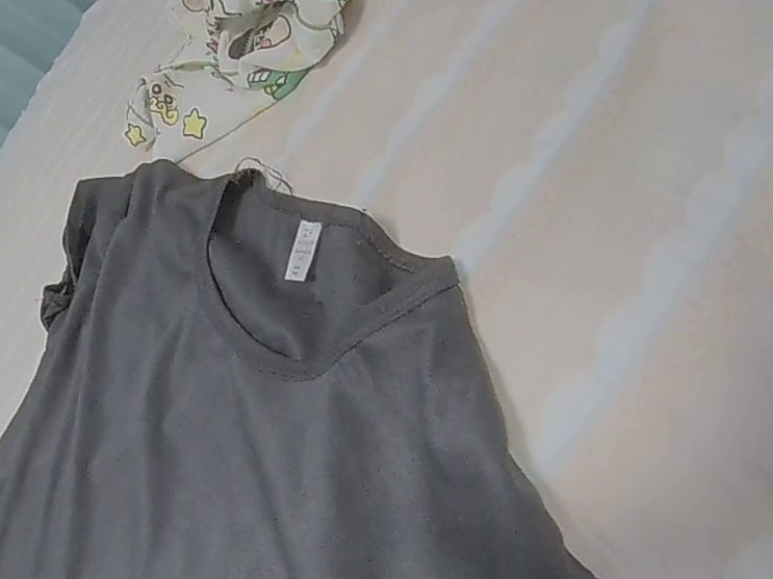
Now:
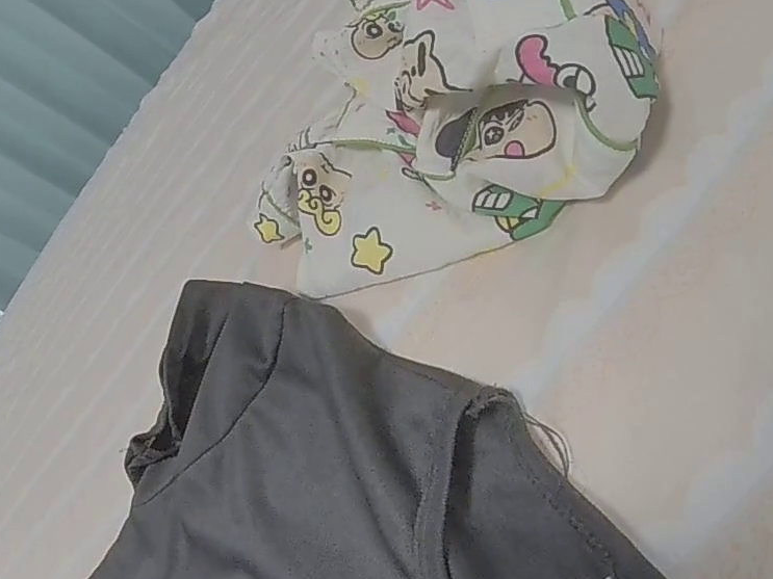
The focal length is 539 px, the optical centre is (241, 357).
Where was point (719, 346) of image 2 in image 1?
[370, 113]
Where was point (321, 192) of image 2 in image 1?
[165, 99]
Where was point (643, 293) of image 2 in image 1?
[336, 103]
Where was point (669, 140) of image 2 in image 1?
[360, 24]
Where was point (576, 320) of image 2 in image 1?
[303, 127]
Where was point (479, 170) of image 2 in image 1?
[248, 60]
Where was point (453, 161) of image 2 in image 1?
[237, 60]
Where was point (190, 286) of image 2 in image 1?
[82, 183]
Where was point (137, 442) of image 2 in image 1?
[49, 292]
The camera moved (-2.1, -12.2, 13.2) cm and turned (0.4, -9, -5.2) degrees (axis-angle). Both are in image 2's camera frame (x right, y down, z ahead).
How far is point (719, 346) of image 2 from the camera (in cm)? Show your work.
Same point in image 1: (370, 113)
Lens distortion: too large to triangulate
Estimated depth ≈ 13.4 cm
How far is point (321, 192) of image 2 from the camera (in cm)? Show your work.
Same point in image 1: (165, 99)
Lens distortion: too large to triangulate
Estimated depth ≈ 29.0 cm
